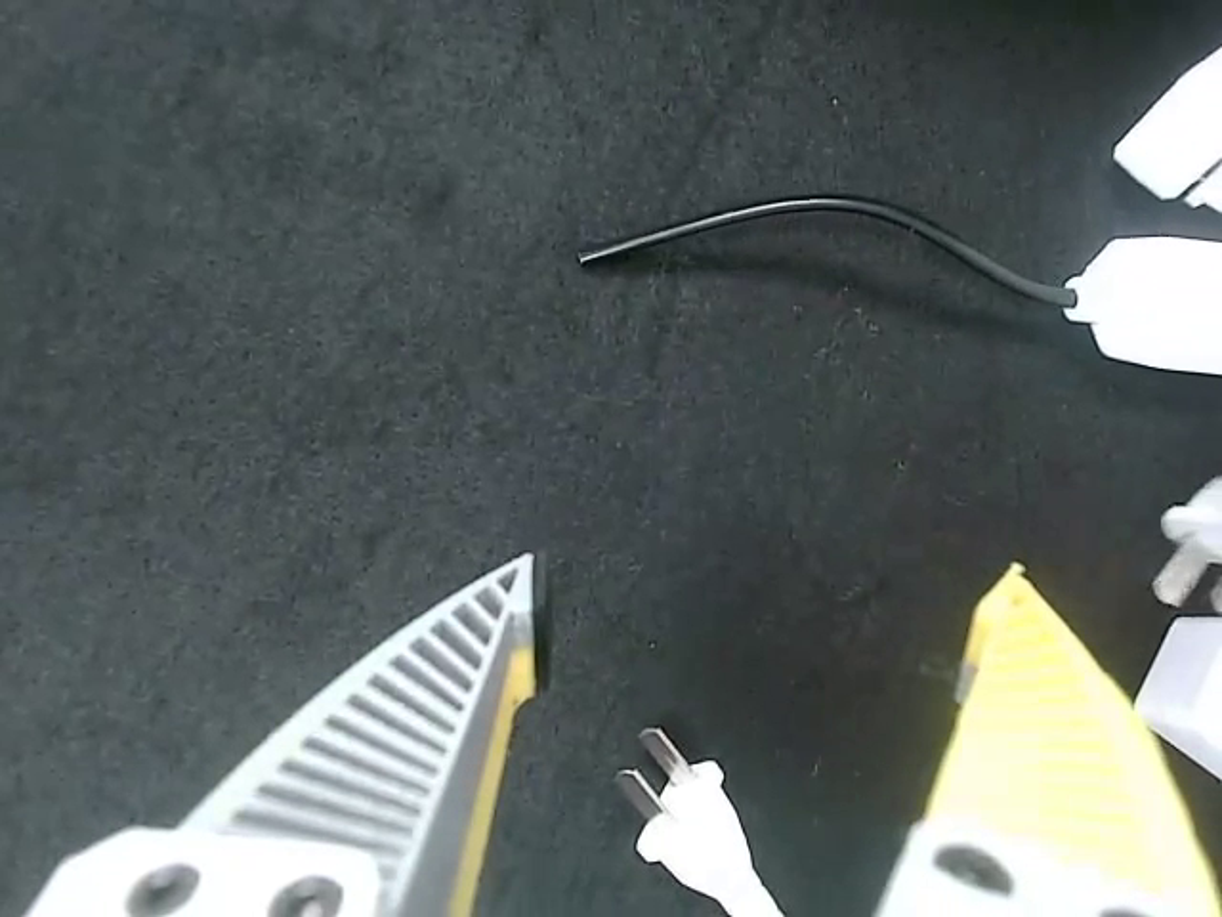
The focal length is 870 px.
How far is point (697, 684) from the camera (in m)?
0.200
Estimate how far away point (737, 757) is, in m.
0.199
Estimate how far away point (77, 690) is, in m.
0.188
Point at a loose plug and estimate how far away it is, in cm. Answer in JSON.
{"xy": [692, 824], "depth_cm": 18.4}
